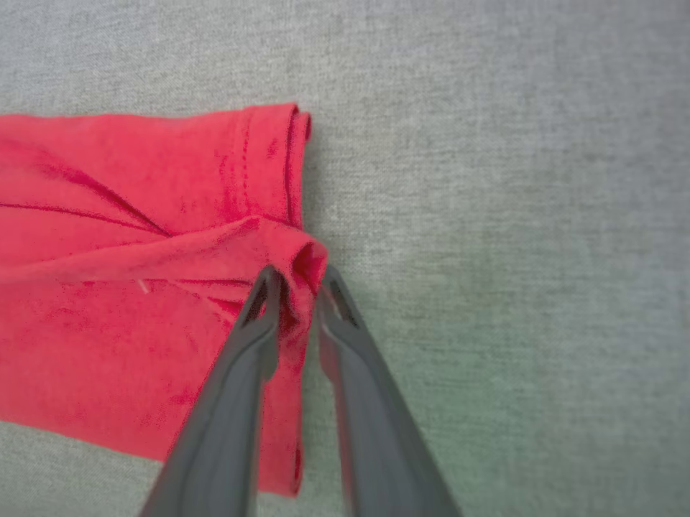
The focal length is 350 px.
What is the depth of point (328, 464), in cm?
11.3
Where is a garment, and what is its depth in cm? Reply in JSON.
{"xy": [56, 243], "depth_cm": 13.5}
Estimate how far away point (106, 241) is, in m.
0.129
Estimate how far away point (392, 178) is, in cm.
11.2
